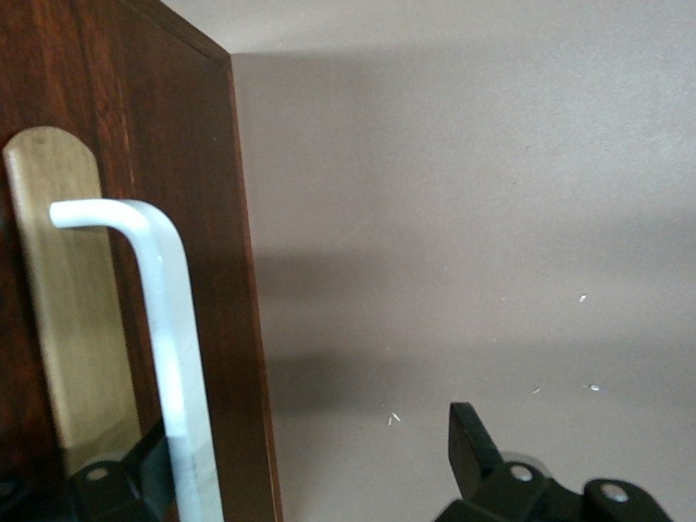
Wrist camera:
Distance, the spot at (x=283, y=382) to the white bar seen at (x=170, y=336), in millimeters?
Around 177 millimeters.
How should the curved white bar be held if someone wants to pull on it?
Grip it firmly around its long straight section and pull steadily.
Say which is more distant from the camera: the spot at (x=283, y=382) or the white bar seen at (x=170, y=336).
The spot at (x=283, y=382).
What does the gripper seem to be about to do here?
Grab the handle, perhaps to open a door
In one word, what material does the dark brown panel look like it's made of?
Wood
Checking: how far is the spot at (x=214, y=124) from the spot at (x=626, y=330), in millimeters?
Around 261 millimeters.
Looking at this photo, what's the depth of the spot at (x=318, y=222), in millimeters?
Around 264 millimeters.
